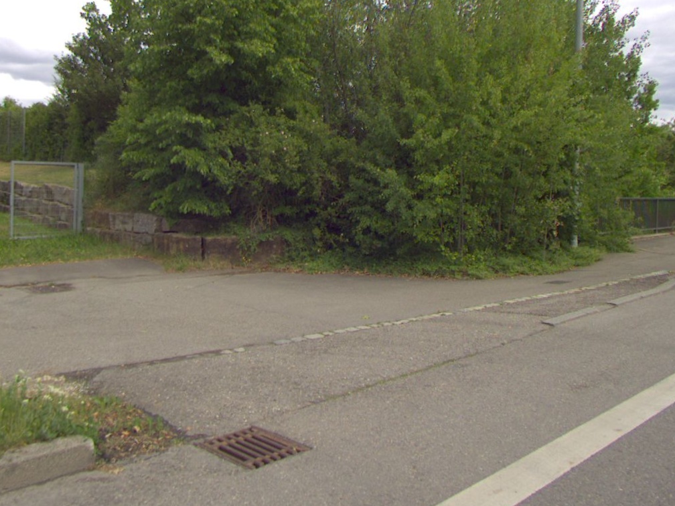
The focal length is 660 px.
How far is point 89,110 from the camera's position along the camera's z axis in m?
27.0

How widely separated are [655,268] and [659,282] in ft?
5.51

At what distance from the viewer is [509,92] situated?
1329cm

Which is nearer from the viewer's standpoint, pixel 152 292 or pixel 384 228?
pixel 152 292

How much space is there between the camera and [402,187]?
507 inches

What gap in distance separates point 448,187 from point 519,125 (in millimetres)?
2730

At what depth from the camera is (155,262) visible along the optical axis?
13174 mm

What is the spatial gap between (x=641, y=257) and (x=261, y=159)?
7973mm

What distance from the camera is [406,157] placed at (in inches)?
577

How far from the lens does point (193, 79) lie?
14.8 m

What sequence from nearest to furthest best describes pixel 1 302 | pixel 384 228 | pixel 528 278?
pixel 1 302 < pixel 528 278 < pixel 384 228

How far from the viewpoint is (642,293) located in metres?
10.4

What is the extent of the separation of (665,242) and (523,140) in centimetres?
681

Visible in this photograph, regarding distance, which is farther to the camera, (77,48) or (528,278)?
(77,48)

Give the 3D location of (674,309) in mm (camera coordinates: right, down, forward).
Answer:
(4183, 649, 9397)

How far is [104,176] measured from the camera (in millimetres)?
16374

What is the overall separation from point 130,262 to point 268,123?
401 centimetres

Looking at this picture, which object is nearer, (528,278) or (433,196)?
(528,278)

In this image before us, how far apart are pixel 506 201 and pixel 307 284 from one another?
488 centimetres

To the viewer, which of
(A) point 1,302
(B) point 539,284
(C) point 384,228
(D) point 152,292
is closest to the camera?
(A) point 1,302

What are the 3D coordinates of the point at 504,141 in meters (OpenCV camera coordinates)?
(3.13, -2.07, 13.32)

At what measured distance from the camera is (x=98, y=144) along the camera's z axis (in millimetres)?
16749

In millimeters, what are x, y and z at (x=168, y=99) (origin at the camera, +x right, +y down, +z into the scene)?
(-3737, -3262, 14191)
